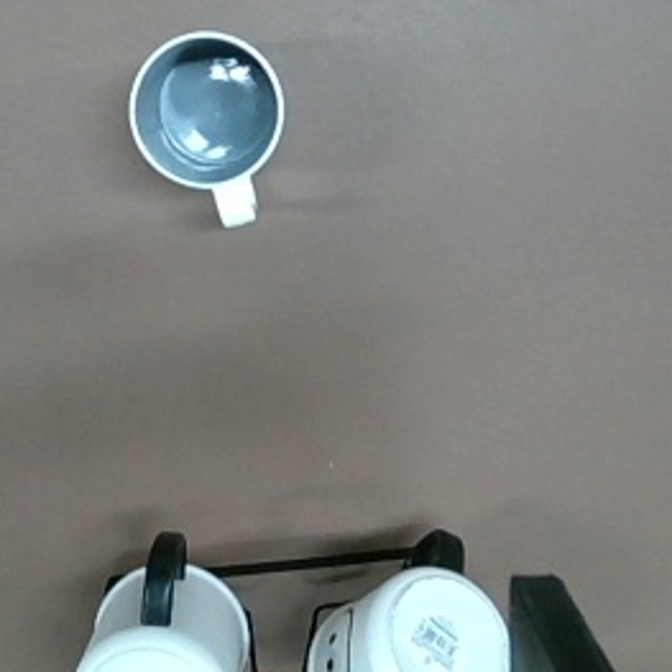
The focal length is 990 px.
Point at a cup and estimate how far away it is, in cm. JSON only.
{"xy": [208, 98], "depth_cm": 59.4}
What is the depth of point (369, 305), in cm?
63.5
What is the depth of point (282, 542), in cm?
66.1
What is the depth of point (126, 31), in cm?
61.0
